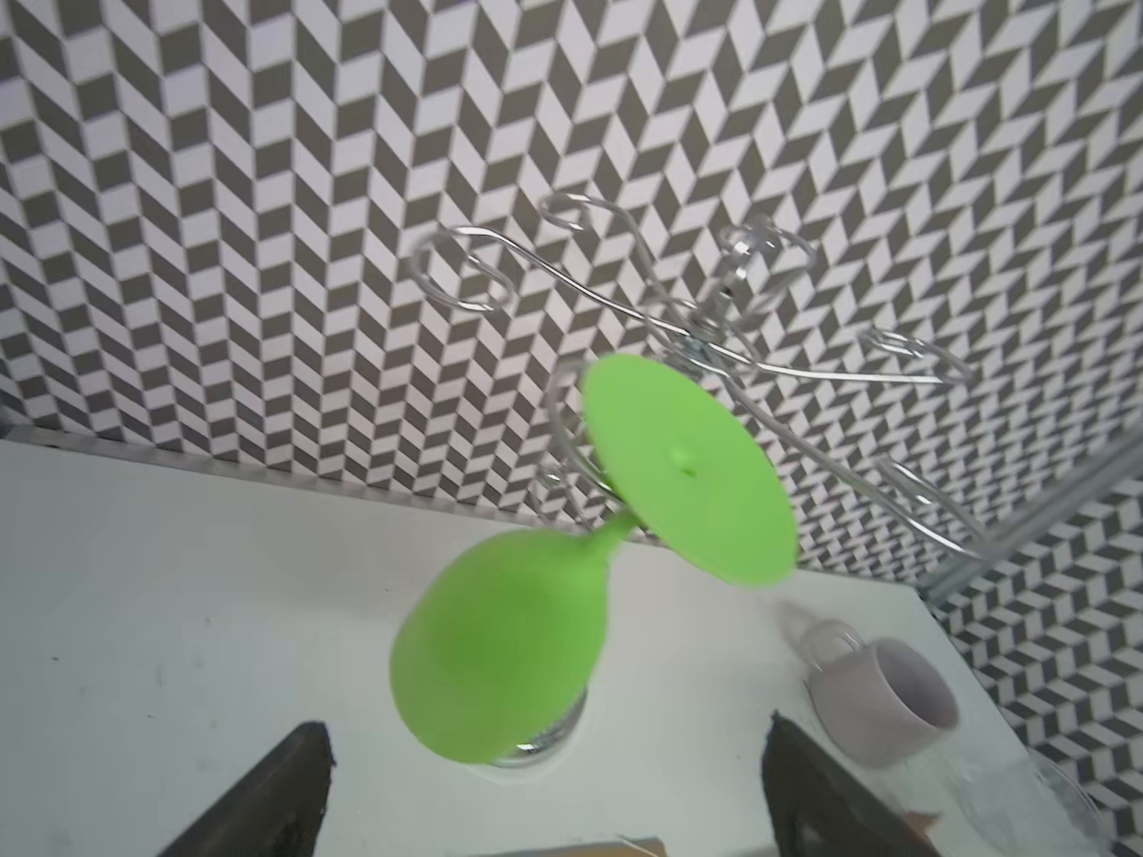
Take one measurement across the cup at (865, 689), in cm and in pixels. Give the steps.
Actual size ≈ 11.9 cm
Opposite edges: (820, 720), (919, 654)
Size in the image = √((919 - 820)² + (720 - 654)²) = 119 px
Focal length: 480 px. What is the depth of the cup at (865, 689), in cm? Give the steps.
Depth = focal length × actual size / size in the image = 480 × 11.9 / 119 = 48.0 cm
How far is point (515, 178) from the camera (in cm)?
35.8
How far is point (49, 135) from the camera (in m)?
0.33
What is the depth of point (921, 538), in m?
0.66
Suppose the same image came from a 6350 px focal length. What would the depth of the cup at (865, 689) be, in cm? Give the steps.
Depth = focal length × actual size / size in the image = 6350 × 11.9 / 119 = 635.0 cm
